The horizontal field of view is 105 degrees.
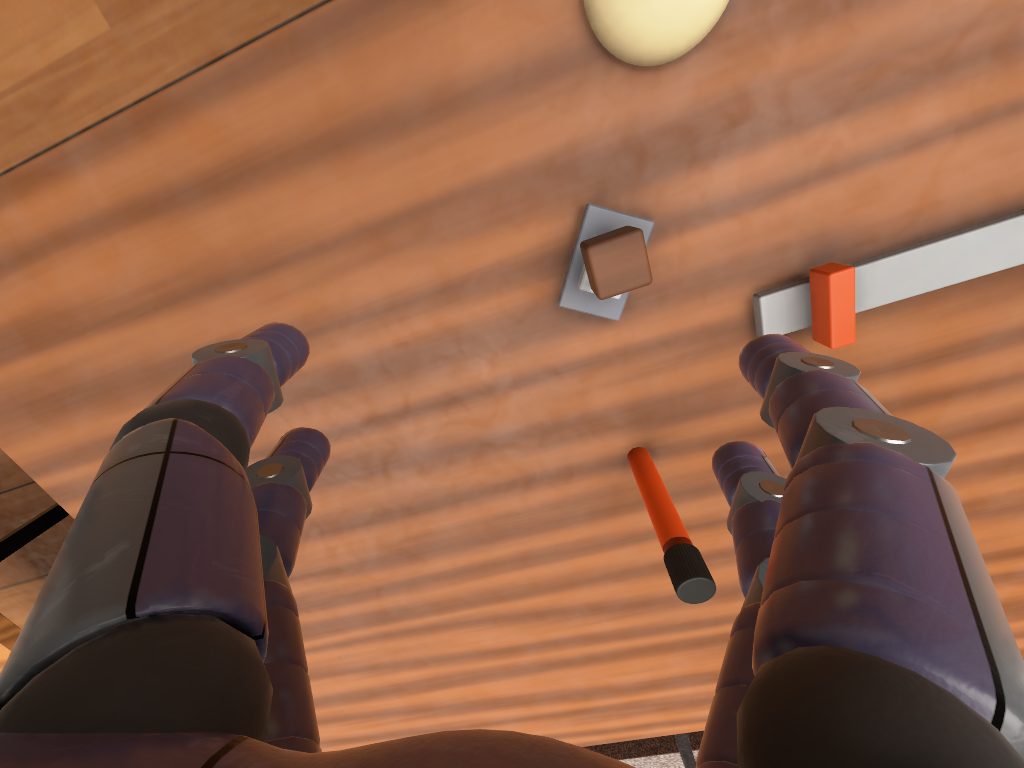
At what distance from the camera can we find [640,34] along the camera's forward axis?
0.731 feet

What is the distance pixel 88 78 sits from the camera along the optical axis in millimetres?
910

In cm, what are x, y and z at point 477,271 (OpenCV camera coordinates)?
(-2.6, -8.4, 29.7)

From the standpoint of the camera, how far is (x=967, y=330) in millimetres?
302

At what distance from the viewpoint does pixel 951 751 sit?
32 millimetres

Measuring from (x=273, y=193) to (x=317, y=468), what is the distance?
230 mm

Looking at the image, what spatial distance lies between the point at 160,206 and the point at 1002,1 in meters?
0.542

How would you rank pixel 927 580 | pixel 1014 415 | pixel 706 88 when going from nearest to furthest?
pixel 927 580 < pixel 706 88 < pixel 1014 415

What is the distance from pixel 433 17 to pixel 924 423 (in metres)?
0.480

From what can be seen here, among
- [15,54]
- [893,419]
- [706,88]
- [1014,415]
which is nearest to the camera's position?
[893,419]

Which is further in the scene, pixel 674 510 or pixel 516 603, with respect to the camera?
pixel 516 603

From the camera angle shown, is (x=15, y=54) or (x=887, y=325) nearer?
(x=887, y=325)

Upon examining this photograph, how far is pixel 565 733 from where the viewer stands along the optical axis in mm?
560

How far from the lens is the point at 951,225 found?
0.892ft

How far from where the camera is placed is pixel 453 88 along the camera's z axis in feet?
0.820

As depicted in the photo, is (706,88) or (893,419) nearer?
(893,419)

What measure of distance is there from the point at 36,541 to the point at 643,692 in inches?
90.74

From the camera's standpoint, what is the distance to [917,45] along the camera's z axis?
0.764 ft

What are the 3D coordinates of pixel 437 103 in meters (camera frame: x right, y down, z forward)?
(-0.048, -0.180, 0.254)

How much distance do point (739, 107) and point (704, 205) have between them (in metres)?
0.057

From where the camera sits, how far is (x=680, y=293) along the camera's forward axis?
298 millimetres

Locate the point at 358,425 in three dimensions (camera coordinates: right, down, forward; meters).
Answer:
(-0.139, 0.038, 0.358)

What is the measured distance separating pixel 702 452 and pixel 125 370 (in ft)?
1.680
